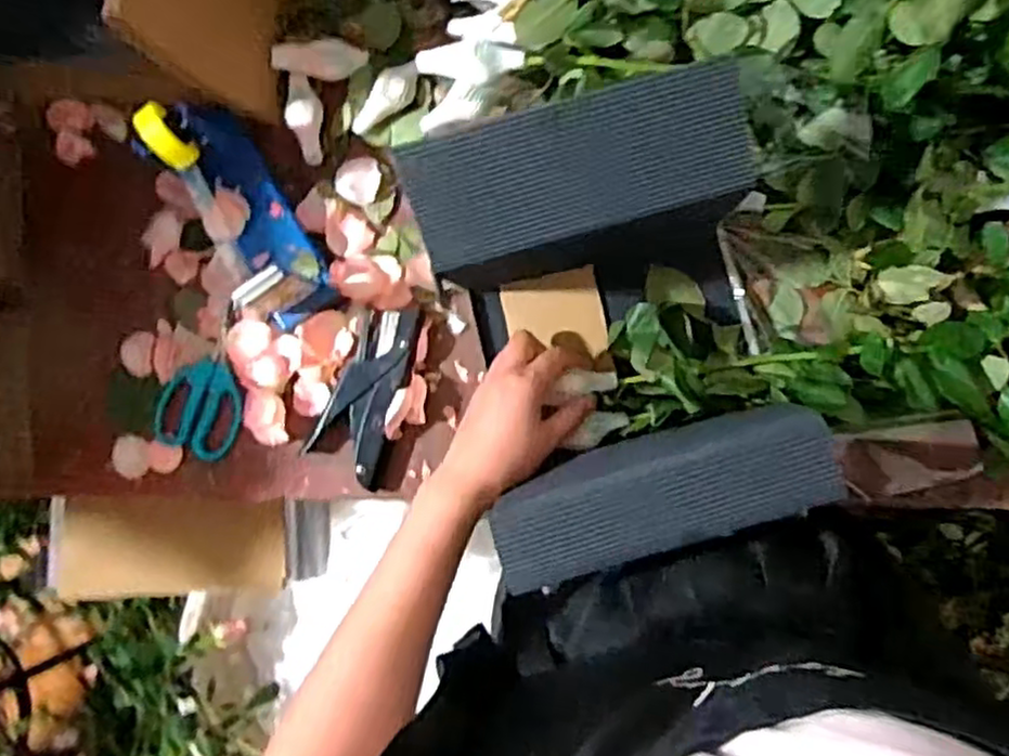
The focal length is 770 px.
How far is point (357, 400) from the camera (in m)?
0.656
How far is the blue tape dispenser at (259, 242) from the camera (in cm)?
62.3
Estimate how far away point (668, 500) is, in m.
0.462
